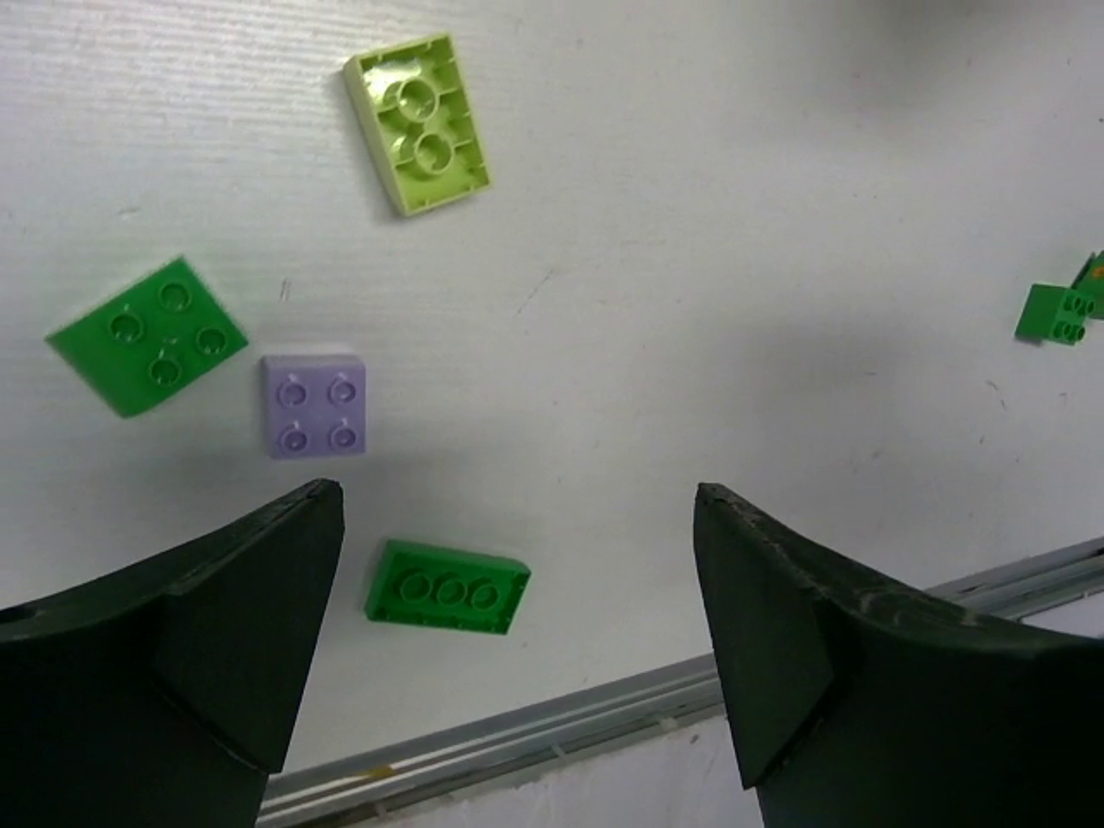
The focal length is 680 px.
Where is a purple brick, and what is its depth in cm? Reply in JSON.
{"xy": [313, 392], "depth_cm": 22.3}
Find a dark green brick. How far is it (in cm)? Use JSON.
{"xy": [426, 585], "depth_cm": 27.4}
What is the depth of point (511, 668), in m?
0.317
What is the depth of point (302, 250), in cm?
22.6
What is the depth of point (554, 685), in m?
0.333
